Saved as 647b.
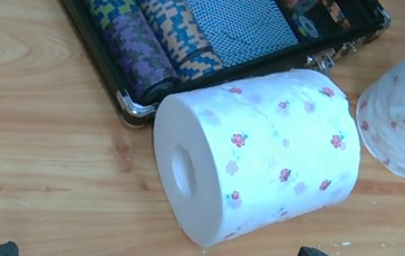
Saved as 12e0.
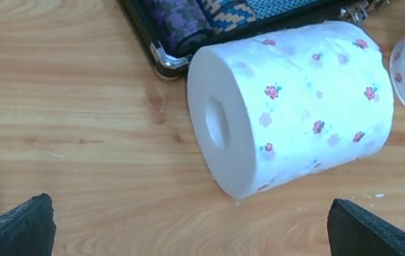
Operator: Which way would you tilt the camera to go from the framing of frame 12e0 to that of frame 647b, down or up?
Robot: Up
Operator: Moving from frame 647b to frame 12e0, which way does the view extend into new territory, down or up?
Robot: Down
